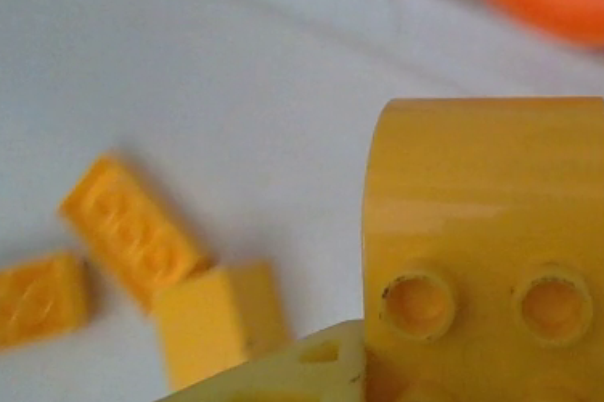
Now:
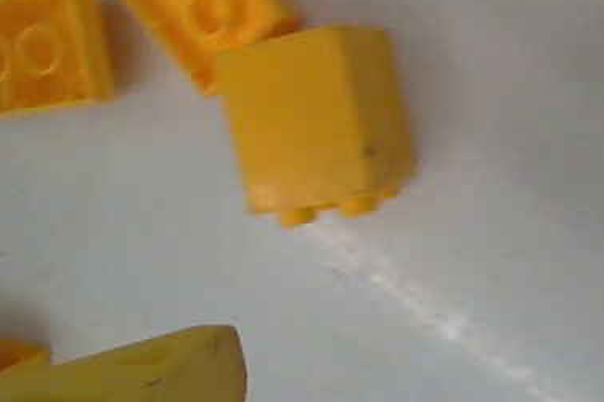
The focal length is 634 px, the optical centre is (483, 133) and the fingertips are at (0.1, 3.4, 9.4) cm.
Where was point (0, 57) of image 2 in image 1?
[11, 307]
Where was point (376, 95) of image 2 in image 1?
[258, 306]
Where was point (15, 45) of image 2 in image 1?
[21, 299]
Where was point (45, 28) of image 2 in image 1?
[42, 285]
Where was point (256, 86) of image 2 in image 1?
[176, 311]
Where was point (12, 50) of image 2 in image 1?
[19, 302]
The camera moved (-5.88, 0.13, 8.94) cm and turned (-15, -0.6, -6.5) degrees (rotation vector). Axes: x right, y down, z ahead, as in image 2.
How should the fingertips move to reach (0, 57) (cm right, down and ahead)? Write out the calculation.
Same point in image 1: (11, 307)
Lens distortion: too large to triangulate
Estimated depth ≈ 16.5 cm
Right of the camera ≈ -12.8 cm
Down from the camera ≈ -2.0 cm
From the fingertips = (right, down, depth) - fingertips = (-12.8, -2.0, 16.5) - (0.1, 3.4, 9.4) = (-12.9, -5.4, 7.1) cm
Between the fingers? no
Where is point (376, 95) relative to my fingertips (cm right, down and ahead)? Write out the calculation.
Same point in image 1: (258, 306)
Lens distortion: small
Corrected for the turn = (258, 306) rotated by (15, 0.6, 6.5) degrees = (264, 111)
Shift in x = 264 - 376 = -112 px
Pixels from centre = 264 - 483 = -219 px
Depth = (focal length · move right - pixels from centre · move ahead) / shift = (634 · (-5.88) - (-219) · 8.94) / (-112) = (-3727.92 - (-1957.86)) / (-112) = -1770.06 / (-112) = 15.8 cm
Right of the camera = (x - centre x) · depth / focal length = (376 - 483) · 15.8 / 634 = -2.7 cm
Down from the camera = (y - centre y) · depth / focal length = (95 - 133) · 15.8 / 634 = -0.9 cm
From the fingertips = (right, down, depth) - fingertips = (-2.7, -0.9, 15.8) - (0.1, 3.4, 9.4) = (-2.8, -4.3, 6.4) cm
Between the fingers? no
